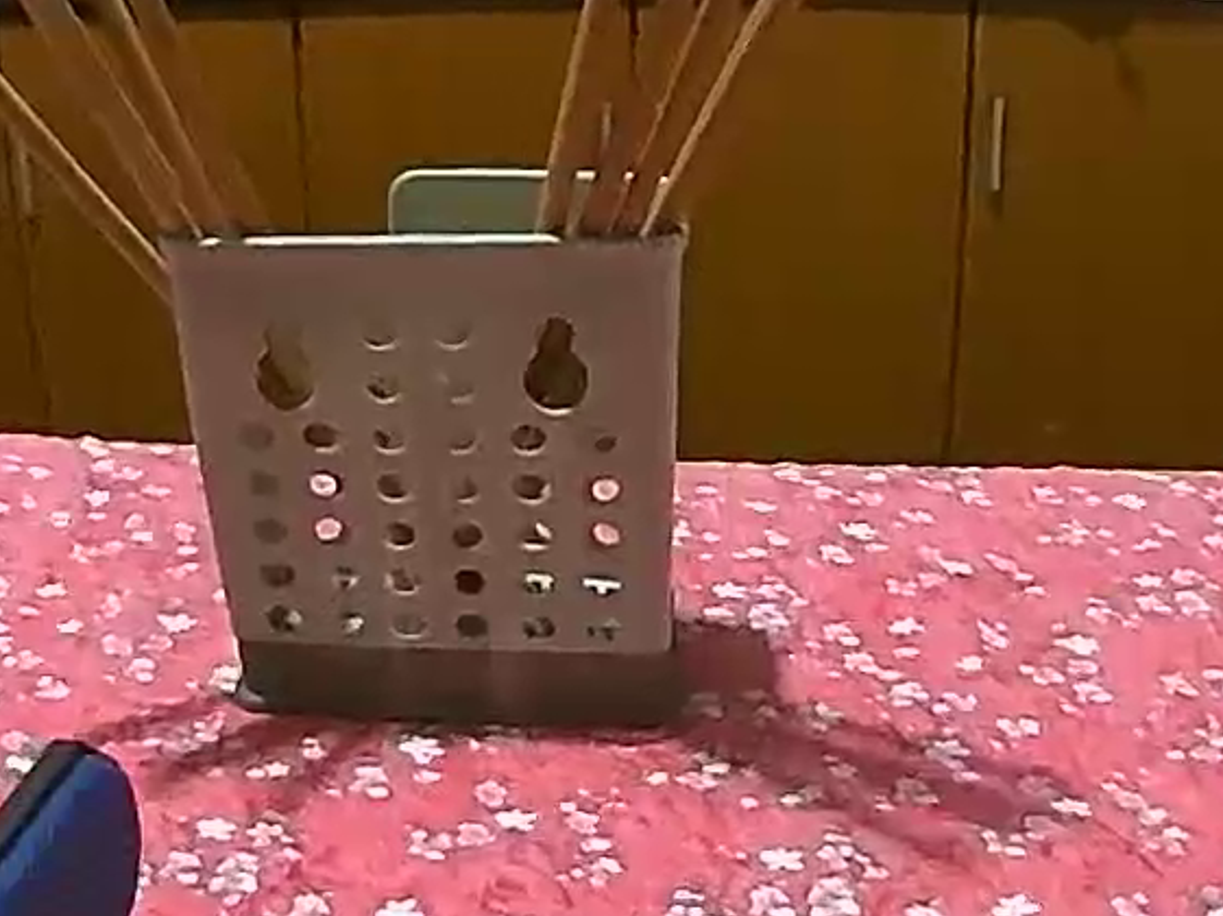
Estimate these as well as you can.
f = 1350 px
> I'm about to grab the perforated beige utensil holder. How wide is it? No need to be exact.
13 centimeters
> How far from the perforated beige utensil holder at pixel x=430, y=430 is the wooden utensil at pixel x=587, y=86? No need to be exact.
10 centimeters
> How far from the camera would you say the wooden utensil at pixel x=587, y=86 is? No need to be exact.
29 centimeters
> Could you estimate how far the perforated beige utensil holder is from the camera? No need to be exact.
34 centimeters
